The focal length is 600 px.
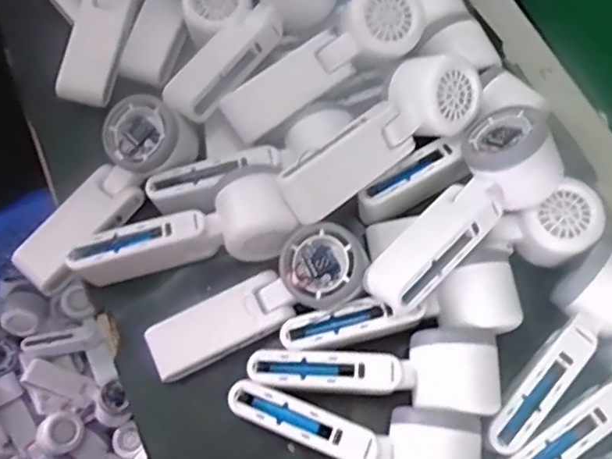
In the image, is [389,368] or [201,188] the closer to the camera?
[389,368]

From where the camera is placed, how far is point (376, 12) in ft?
1.450

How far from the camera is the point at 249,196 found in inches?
16.63

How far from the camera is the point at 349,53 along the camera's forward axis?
45.5cm

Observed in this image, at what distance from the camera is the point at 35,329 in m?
0.896

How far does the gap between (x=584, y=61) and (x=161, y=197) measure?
653 millimetres

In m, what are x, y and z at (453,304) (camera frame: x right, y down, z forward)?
(0.100, 0.050, 0.404)

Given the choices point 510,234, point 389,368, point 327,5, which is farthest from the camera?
point 327,5

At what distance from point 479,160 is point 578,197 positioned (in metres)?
0.079

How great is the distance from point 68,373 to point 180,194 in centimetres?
56.5

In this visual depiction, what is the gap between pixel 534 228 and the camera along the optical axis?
420mm

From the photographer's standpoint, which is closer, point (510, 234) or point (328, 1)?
point (510, 234)

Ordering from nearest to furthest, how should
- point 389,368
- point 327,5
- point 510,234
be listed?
point 389,368 < point 510,234 < point 327,5

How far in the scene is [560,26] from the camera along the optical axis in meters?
0.807

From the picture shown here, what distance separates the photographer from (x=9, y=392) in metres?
0.872

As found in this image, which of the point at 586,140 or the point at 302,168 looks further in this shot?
the point at 586,140

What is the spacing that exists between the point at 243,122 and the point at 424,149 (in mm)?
137

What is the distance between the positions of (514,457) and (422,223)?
6.37 inches

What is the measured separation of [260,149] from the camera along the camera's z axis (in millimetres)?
450

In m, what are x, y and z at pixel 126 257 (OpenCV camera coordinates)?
(-0.128, 0.020, 0.428)

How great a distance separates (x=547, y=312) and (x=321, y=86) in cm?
25.2

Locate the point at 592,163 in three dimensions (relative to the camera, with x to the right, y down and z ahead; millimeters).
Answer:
(233, -54, 483)

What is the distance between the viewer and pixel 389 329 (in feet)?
1.339
